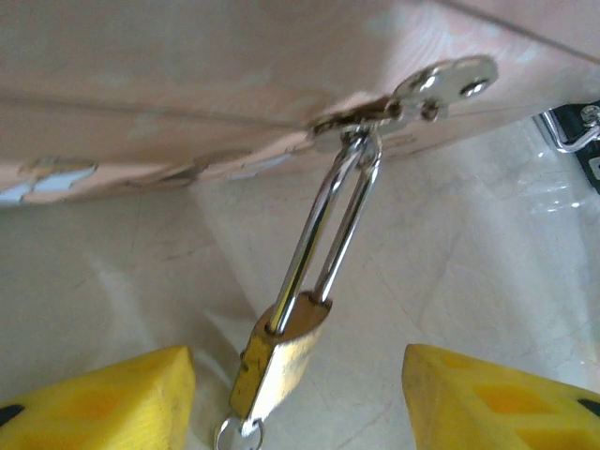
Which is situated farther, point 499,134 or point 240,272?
point 499,134

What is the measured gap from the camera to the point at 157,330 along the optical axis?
9.9cm

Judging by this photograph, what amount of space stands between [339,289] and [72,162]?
0.10 m

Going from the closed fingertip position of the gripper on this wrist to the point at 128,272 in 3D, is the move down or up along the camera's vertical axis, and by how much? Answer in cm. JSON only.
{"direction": "up", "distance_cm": 2.3}

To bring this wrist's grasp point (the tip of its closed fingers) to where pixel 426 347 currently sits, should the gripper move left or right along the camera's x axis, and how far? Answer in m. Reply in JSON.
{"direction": "right", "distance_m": 0.030}

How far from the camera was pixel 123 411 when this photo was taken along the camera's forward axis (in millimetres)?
62

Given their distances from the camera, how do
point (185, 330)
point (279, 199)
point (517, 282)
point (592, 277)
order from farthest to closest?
point (592, 277), point (517, 282), point (279, 199), point (185, 330)

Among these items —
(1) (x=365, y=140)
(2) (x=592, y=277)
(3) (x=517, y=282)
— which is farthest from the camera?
(2) (x=592, y=277)

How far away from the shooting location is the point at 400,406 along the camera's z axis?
0.15 meters

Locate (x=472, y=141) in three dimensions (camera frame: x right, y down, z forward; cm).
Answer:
(11.1, -5.3, 22.8)

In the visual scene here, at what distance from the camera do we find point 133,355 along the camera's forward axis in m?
0.09

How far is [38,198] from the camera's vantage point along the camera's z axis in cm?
8.2

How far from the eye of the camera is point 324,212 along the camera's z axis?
0.270 ft

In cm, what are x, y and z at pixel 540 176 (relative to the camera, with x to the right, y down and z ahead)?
(19.4, -3.9, 28.8)

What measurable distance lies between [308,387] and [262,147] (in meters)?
0.08

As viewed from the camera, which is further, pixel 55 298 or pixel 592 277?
pixel 592 277

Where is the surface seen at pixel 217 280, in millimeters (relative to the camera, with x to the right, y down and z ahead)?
(-23, 16, 111)

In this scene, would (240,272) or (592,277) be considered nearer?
(240,272)

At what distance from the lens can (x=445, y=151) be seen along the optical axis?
20.6 centimetres

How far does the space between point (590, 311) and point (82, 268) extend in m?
0.38

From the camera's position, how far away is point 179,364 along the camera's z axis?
0.08 metres

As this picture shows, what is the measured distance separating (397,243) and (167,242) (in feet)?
0.34

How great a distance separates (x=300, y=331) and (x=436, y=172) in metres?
0.14

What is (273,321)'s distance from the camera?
0.284ft

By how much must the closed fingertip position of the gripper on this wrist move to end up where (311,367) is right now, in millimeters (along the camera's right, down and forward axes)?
(5, 13, 34)

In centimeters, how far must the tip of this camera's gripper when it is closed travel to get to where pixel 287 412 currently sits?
3.6

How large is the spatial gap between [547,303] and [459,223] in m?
0.12
